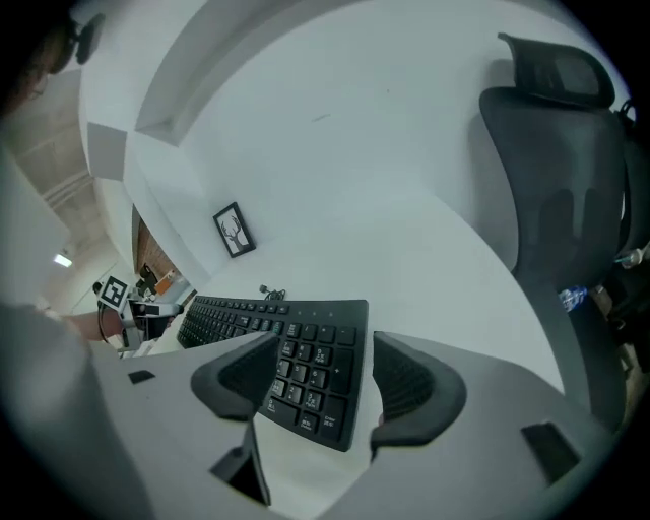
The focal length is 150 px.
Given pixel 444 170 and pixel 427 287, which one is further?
pixel 444 170

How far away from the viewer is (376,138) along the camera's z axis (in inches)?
12.08

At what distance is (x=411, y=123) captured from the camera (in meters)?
0.26

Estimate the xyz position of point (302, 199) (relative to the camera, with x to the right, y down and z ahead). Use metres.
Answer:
(-0.070, -0.177, 0.456)

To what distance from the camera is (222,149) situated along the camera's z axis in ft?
1.34

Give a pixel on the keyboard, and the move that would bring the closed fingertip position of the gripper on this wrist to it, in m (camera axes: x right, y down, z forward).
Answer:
[243, 315], offset (-0.081, 0.010, 0.042)

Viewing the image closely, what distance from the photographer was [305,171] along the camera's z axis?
40.1cm

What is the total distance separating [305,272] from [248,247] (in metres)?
0.40

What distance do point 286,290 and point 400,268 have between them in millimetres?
195

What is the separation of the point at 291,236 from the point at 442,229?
42.6 cm

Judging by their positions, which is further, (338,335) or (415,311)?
(415,311)

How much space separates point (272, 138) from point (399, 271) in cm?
46.6

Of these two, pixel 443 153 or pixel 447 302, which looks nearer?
pixel 447 302

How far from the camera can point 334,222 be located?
1.454ft

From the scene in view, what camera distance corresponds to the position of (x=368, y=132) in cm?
30.3

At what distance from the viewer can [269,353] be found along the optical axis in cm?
7.3

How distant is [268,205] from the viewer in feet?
1.64

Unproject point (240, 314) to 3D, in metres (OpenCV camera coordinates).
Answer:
(-0.093, 0.064, 0.151)
